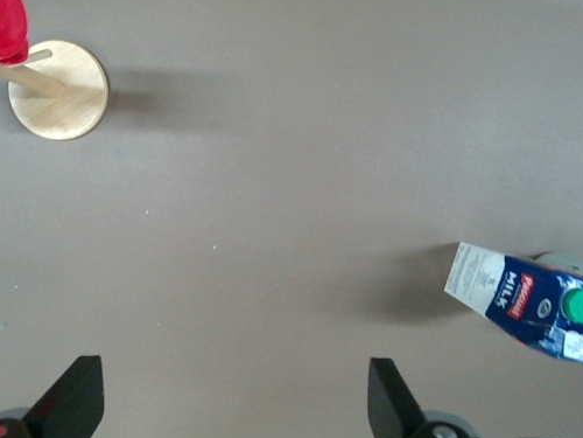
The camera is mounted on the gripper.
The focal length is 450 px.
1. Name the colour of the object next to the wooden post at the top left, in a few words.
red
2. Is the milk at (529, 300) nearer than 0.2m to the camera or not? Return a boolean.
false
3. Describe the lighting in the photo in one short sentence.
The light is soft and fairly dim, with blurry shadows on the grey surface.
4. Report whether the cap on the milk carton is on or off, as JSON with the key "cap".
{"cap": "on"}
